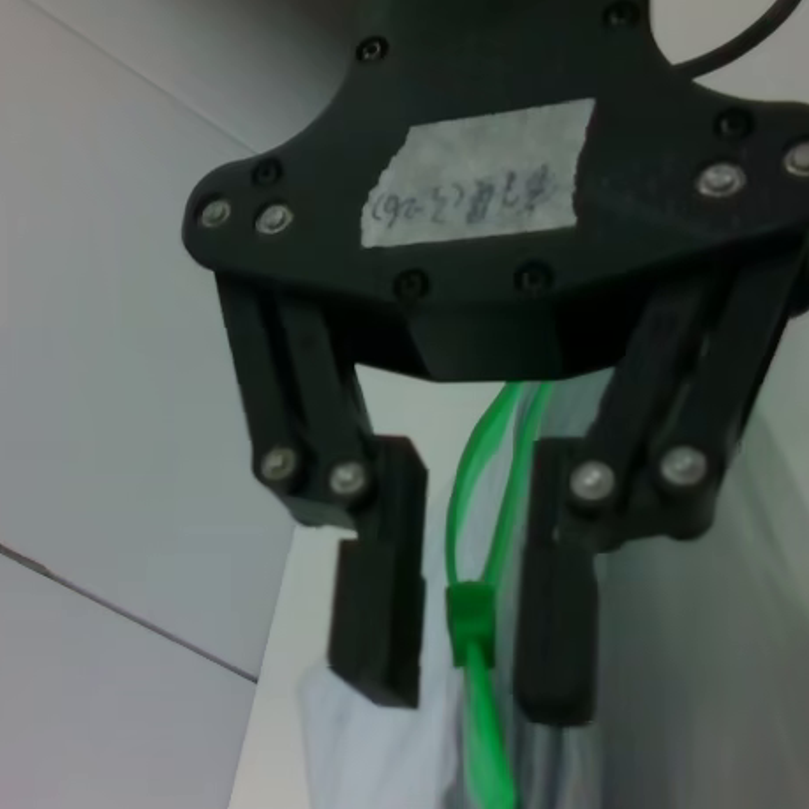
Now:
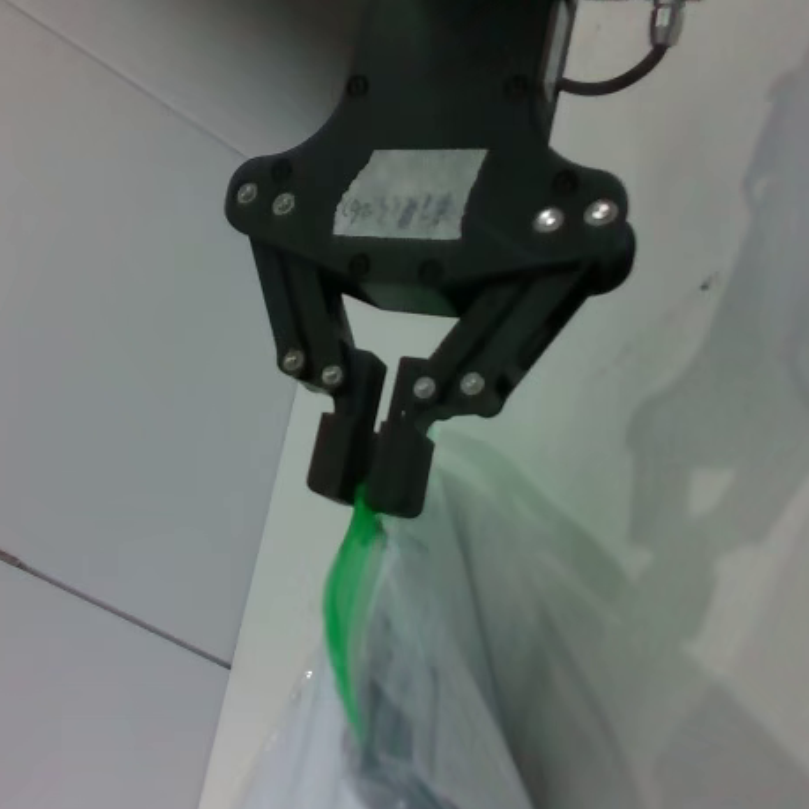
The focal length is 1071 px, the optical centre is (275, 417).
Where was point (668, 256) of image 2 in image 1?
hidden
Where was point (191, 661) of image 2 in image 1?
[214, 673]
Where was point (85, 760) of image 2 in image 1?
[104, 773]
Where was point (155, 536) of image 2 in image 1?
[179, 543]
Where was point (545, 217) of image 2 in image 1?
moved
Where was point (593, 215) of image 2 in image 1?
moved
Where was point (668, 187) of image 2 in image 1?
hidden
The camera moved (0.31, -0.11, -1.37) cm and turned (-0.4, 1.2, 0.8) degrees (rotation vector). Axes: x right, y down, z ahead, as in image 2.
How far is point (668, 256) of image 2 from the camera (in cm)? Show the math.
Same point in image 1: hidden, so can't triangulate
Depth by eye: about 36.3 cm
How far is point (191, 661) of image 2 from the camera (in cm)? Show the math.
Same point in image 1: (214, 673)
Lens distortion: small
With the camera's turn undone = (214, 673) rotated by (0.4, -1.2, -0.8) degrees = (195, 666)
Disparity in y = 666 - 661 = 5 px, too small to triangulate
Depth by eye: about 53.1 cm
